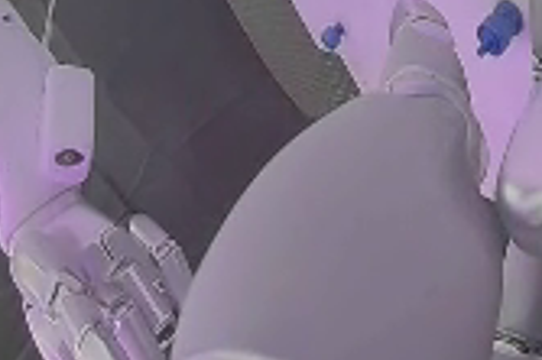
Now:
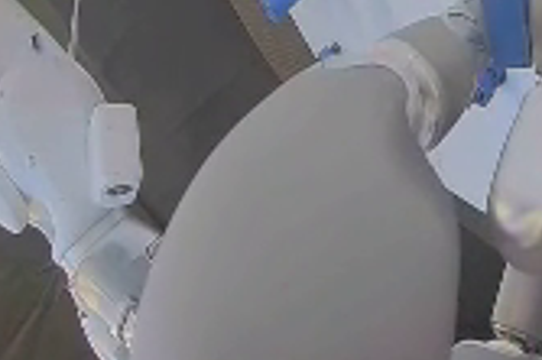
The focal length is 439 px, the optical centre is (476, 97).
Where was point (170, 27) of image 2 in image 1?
[173, 42]
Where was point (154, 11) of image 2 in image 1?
[157, 26]
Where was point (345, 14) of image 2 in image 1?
out of view
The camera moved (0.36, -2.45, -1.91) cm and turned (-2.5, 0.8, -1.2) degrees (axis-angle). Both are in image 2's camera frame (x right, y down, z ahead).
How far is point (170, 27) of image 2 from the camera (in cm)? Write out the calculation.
Match in image 1: (173, 42)
Lens distortion: too large to triangulate
Estimated depth ~ 92.4 cm
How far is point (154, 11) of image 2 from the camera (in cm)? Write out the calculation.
Match in image 1: (157, 26)
Lens distortion: too large to triangulate
Estimated depth ~ 88.8 cm
